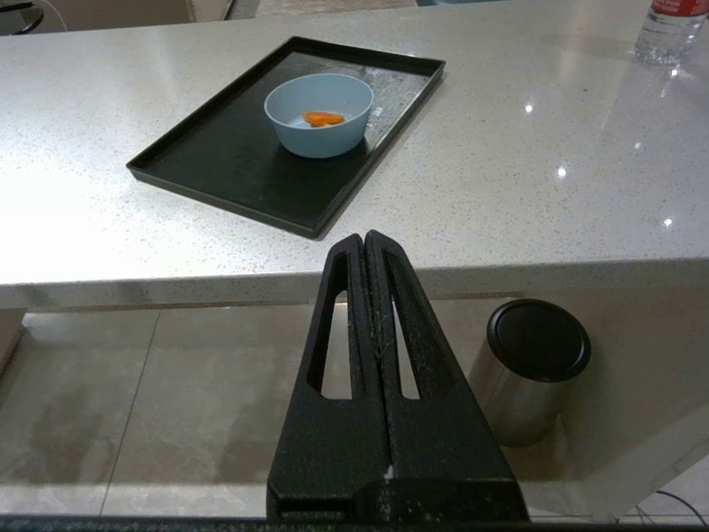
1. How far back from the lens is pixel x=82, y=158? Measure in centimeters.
Estimated at 53.8 centimeters.
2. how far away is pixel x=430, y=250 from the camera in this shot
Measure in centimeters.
43.7 centimeters, roughly.
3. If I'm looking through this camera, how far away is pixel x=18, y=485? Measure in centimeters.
About 110.1 centimeters.
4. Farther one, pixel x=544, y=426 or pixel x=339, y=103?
Pixel x=544, y=426 is more distant.
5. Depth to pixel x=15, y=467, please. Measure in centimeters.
112.9 centimeters from the camera.
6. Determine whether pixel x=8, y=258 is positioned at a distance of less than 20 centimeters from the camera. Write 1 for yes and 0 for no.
0
